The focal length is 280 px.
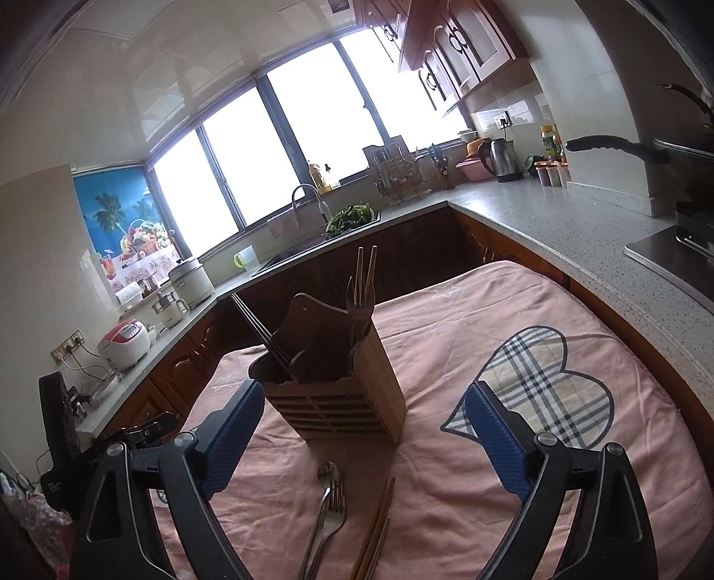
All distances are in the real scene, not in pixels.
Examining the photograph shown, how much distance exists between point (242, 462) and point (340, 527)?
20.3 centimetres

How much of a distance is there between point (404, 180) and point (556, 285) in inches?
52.17

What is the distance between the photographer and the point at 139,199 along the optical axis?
1.672 m

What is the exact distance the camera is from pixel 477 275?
54.7 cm

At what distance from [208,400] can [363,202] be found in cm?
154.8

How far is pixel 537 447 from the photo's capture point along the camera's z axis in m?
0.064

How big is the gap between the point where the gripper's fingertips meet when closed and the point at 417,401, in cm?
23.8

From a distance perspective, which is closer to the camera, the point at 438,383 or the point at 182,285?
the point at 438,383

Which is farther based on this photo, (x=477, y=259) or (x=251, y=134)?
(x=251, y=134)

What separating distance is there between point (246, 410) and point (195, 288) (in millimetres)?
1819

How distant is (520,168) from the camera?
110.1cm

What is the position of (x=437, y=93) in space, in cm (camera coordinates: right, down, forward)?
(44.3, -126.1, 122.9)

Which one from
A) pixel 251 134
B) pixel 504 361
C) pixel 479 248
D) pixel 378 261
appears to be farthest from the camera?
pixel 251 134

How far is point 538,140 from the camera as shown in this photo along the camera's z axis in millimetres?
922

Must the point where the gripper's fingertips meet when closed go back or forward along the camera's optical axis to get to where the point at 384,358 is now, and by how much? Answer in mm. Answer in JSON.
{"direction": "forward", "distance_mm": 174}

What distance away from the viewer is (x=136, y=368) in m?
0.953

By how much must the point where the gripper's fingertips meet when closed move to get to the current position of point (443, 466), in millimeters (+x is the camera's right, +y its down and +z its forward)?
(82, 129, 111)

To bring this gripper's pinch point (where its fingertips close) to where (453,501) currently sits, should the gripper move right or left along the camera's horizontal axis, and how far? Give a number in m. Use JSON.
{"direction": "right", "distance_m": 0.084}

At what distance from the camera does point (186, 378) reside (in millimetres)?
1132

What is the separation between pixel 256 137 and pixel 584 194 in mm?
2169

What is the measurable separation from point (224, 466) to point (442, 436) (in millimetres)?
261

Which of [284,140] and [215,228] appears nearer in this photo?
[284,140]

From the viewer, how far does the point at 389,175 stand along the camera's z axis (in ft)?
4.931

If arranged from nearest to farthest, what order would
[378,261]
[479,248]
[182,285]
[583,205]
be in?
[583,205] < [479,248] < [378,261] < [182,285]

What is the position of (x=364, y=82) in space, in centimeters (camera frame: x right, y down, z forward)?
(1.4, -166.0, 154.5)

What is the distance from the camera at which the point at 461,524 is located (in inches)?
6.86

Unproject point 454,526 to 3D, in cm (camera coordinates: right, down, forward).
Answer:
(8.2, 19.5, 17.5)
